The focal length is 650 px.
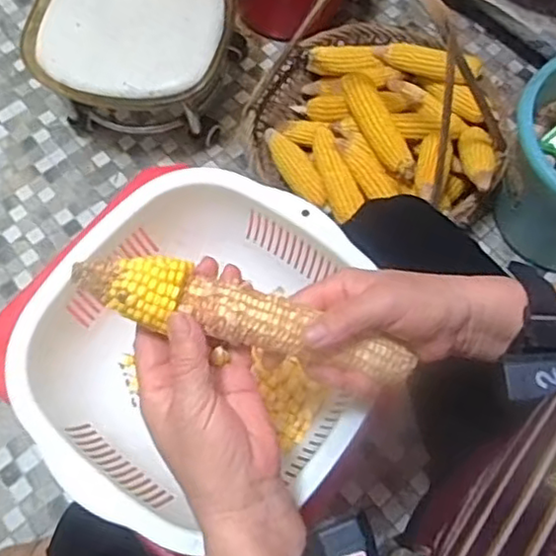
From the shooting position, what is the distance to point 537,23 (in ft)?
3.71

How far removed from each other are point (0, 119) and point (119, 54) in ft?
1.09

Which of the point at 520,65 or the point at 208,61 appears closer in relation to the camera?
the point at 208,61

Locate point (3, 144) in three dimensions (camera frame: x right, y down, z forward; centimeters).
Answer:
(-51.0, -25.0, 119.6)

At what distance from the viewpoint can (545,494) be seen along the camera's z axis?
0.32 metres

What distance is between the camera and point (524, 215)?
1097mm

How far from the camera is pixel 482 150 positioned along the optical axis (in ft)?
3.25

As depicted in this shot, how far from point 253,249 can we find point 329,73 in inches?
25.79

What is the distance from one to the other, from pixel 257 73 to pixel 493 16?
1.479ft

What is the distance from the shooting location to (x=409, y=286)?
41.1 cm

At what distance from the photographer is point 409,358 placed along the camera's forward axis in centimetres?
43.3

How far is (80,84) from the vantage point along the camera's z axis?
1017mm

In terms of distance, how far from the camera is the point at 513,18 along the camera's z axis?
1.14m

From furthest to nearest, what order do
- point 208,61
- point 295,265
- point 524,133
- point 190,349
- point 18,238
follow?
point 18,238 > point 208,61 > point 524,133 > point 295,265 > point 190,349

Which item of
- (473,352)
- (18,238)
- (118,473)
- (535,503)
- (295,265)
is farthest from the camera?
(18,238)

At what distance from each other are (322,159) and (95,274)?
2.424 feet

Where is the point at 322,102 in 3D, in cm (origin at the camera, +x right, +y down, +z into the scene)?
(7.9, -31.1, 112.1)

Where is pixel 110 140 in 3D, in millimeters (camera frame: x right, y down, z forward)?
(-309, -254, 1180)

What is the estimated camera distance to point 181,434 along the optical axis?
372 mm

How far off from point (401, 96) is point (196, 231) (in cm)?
63.5

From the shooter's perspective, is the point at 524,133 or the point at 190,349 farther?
the point at 524,133

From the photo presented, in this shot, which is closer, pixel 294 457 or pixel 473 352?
pixel 473 352
